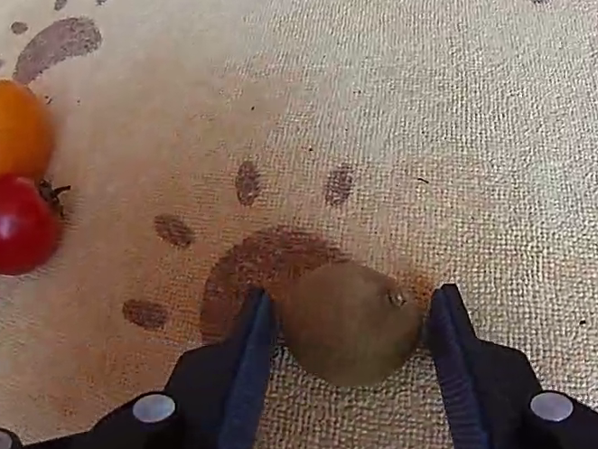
How wide should I open the fingers to get around the kiwi? [centimetres] A rough figure will do. Format: JSON
Answer: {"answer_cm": 3}
Which is at a greater distance from the camera, the small red fruit at pixel (13, 219) or the fuzzy yellow paw-print cloth? Format: JSON
Answer: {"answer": "fuzzy yellow paw-print cloth"}
